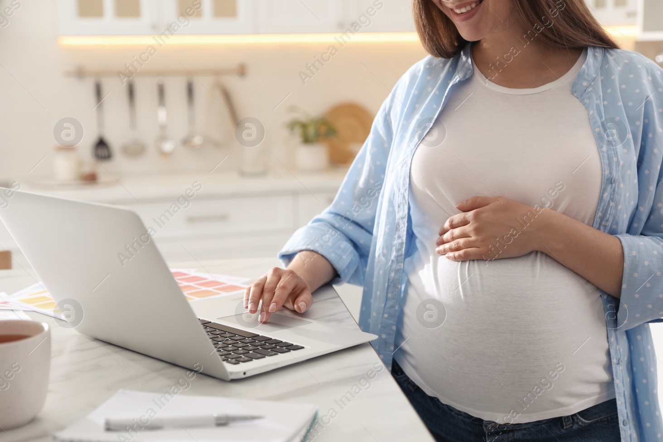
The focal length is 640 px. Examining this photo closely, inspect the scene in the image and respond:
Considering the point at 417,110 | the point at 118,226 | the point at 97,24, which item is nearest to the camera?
the point at 118,226

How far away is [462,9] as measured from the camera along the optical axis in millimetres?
1070

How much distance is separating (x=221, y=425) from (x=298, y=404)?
0.09 metres

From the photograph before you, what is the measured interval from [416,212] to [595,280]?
0.31 metres

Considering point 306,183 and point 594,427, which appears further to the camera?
point 306,183

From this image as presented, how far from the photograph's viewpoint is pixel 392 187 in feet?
3.73

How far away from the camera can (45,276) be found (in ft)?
2.80

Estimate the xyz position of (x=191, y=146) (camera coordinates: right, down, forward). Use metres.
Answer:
(-0.66, -0.35, 3.01)

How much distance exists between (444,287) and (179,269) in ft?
1.74

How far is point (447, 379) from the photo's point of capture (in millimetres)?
980

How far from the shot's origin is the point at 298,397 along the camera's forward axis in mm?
677

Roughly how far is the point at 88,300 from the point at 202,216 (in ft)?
5.88

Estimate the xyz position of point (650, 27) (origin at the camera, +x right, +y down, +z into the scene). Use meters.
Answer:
(1.31, -0.79, 2.60)

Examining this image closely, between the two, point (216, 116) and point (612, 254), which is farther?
point (216, 116)

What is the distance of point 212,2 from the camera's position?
2.70 metres

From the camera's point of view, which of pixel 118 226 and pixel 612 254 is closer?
pixel 118 226

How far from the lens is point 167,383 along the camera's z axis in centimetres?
72

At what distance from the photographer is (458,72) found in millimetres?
1147

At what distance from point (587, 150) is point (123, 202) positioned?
6.35ft

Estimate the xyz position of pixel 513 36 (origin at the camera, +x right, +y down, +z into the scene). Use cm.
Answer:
(32, -32, 110)

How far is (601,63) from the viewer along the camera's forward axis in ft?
3.44

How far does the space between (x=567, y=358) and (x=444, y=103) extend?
0.47 metres

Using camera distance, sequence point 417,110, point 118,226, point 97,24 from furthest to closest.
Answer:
point 97,24
point 417,110
point 118,226
